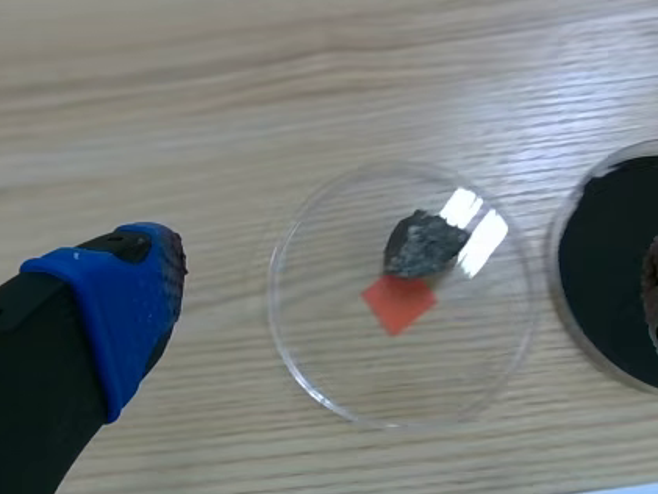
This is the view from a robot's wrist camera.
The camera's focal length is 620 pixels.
Prompt: Report the depth value at the small dark rock at pixel x=424, y=243. Tell me briefly.
Response: 20.3 centimeters or so.

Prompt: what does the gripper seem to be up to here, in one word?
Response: picking

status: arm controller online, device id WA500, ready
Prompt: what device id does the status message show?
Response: the device id is WA500.

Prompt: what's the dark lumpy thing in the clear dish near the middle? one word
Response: rock

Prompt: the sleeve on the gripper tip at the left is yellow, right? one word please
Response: blue

